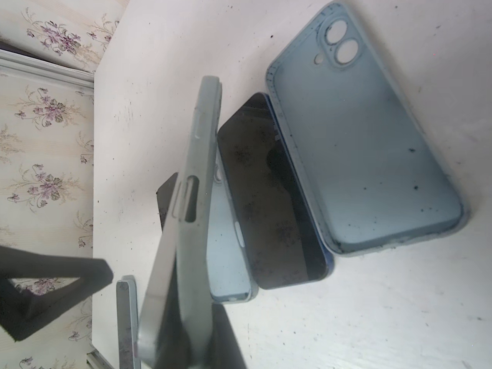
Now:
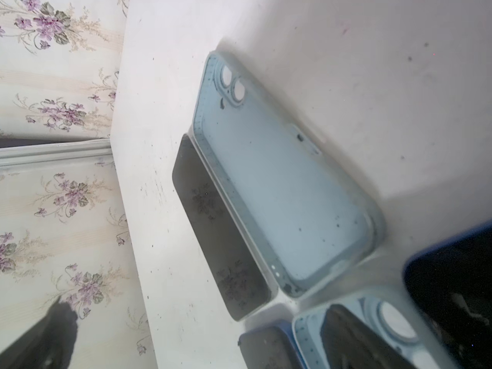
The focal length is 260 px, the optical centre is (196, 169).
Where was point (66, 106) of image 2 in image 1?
[65, 33]
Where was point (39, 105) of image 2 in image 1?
[43, 24]
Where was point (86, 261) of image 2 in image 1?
[51, 165]
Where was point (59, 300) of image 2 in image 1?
[23, 187]
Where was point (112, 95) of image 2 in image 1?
[108, 38]
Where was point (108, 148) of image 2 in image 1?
[90, 82]
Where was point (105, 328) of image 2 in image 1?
[56, 219]
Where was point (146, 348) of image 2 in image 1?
[85, 243]
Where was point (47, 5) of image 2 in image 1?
out of view
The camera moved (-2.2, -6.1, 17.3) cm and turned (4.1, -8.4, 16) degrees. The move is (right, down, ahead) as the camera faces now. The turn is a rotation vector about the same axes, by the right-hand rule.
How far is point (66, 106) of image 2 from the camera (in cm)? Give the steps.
In image 1: (65, 33)
Lens distortion: small, but non-square pixels can throw off triangulation
Estimated depth: about 58.9 cm
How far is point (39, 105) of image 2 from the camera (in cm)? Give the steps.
In image 1: (43, 24)
Lens distortion: small, but non-square pixels can throw off triangulation
Estimated depth: about 57.4 cm
